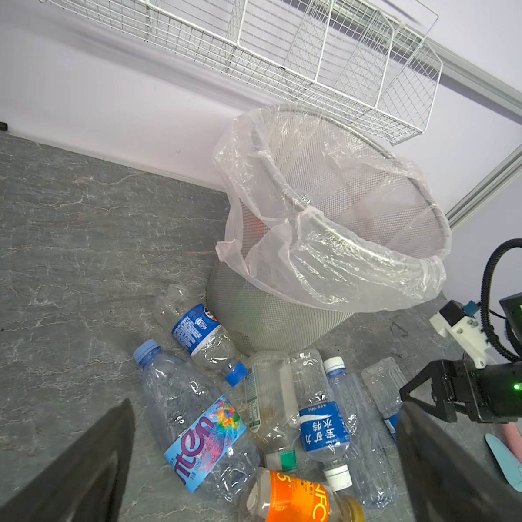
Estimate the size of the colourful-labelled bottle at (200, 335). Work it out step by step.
True size ≈ 15.8 cm
Opposite edges: (164, 293), (240, 381)
Size in pixels = √((240 − 164)² + (381 − 293)²) = 116 px
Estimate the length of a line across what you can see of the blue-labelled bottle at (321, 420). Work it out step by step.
True size ≈ 5.7 cm
Opposite edges: (300, 428), (340, 413)
Size in pixels = √((340 − 300)² + (428 − 413)²) = 43 px
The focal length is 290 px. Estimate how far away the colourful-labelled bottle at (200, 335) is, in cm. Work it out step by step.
Depth = focal length × true size / size in pixels = 290 × 15.8 / 116 = 39.5 cm
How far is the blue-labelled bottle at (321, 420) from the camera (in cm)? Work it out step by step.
Depth = focal length × true size / size in pixels = 290 × 5.7 / 43 = 38.4 cm
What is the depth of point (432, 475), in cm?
7.5
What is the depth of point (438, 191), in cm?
81.2
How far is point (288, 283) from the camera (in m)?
0.274
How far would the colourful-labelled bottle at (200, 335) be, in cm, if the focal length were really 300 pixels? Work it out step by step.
Depth = focal length × true size / size in pixels = 300 × 15.8 / 116 = 40.9 cm
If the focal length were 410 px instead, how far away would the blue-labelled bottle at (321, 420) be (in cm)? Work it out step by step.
Depth = focal length × true size / size in pixels = 410 × 5.7 / 43 = 54.3 cm
